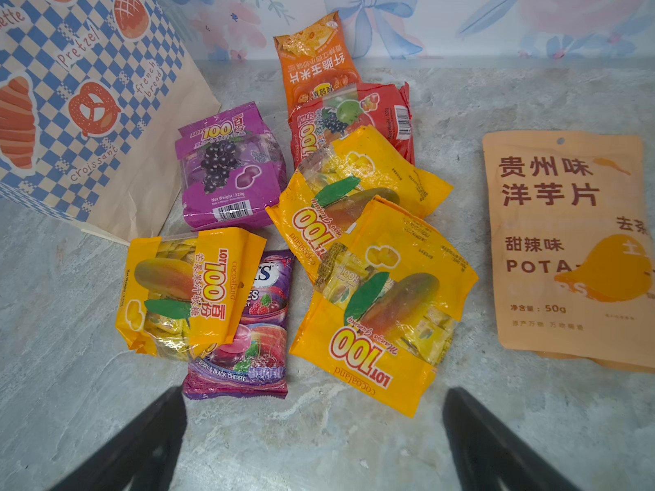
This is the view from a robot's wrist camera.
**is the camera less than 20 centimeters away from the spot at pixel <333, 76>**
no

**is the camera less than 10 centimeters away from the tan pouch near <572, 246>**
no

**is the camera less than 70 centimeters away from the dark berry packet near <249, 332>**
yes

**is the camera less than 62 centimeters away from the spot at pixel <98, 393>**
yes

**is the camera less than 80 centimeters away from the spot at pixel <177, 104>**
yes

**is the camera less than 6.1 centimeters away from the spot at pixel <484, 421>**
no

